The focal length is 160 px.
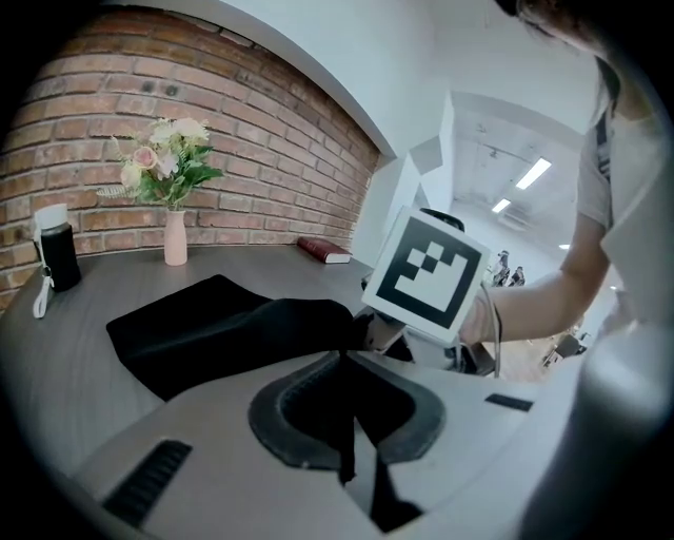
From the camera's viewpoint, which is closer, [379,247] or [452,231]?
[452,231]

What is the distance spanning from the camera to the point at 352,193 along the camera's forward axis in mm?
902

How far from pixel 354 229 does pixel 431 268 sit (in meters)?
1.05

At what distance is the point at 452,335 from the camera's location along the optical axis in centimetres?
8.0

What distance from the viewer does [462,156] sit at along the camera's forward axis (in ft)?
7.29

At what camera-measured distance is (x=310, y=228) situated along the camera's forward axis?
77.4 cm

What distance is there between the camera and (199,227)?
39.7 cm

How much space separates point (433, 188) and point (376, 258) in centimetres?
138.6

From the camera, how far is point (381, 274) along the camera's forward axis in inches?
3.49

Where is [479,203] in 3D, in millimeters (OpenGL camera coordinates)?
(3619, 1733, -3080)

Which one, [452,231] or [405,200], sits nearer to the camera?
[452,231]

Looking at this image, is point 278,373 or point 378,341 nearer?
point 278,373

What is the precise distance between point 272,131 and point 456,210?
4.71 meters

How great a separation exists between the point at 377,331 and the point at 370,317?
0.159 feet

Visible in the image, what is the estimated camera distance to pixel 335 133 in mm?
609

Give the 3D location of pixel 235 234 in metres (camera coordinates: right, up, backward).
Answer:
(-0.369, 0.129, -0.504)

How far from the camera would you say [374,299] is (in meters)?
0.09
